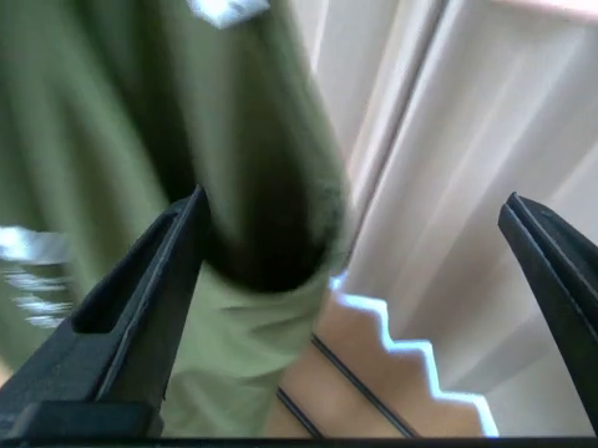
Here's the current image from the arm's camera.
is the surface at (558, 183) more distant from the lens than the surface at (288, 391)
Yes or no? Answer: no
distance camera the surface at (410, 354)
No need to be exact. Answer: Maybe 102cm.
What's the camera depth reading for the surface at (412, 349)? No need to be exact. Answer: About 102cm.
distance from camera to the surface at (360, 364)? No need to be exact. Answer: Close to 101cm.
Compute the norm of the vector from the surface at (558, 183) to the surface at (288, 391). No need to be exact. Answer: Best guess: 75cm.
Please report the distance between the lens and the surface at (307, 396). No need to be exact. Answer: Close to 97cm.
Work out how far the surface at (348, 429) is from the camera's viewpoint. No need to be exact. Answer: I'd say 94cm.
